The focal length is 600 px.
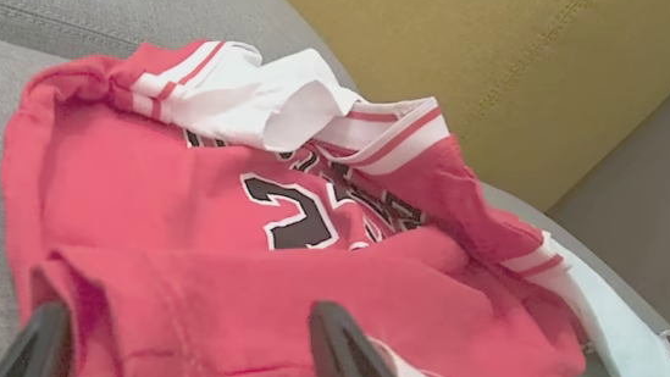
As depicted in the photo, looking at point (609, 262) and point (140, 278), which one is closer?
point (140, 278)

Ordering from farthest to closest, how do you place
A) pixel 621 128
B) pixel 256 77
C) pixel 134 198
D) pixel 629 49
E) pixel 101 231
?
pixel 621 128, pixel 629 49, pixel 256 77, pixel 134 198, pixel 101 231

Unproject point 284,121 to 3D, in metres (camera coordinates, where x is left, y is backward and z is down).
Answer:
(0.022, -0.263, -0.028)

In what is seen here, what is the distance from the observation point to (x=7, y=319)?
121 mm

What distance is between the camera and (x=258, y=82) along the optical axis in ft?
0.856

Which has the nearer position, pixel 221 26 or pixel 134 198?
pixel 134 198

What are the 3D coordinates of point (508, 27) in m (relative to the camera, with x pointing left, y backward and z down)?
(-0.166, -0.682, -0.158)

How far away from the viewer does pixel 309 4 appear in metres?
0.859

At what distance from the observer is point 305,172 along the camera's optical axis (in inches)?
10.45

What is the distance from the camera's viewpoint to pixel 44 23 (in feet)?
1.304

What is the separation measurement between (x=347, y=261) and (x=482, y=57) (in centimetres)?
55.5

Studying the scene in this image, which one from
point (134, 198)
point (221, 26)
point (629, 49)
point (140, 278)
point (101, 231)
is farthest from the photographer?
point (629, 49)

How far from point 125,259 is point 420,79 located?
64.2 centimetres

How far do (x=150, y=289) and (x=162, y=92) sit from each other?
0.481 feet

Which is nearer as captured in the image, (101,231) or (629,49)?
(101,231)

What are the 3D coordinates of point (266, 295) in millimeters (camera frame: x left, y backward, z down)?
(15, -135, 24)

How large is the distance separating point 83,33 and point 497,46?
430mm

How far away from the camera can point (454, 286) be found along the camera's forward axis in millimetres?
225

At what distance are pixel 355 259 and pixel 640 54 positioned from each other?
0.670 meters

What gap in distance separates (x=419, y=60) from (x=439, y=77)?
3.6 cm

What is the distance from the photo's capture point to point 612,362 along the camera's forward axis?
295 millimetres

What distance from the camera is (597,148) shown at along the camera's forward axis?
33.68 inches

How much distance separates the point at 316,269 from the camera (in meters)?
0.161
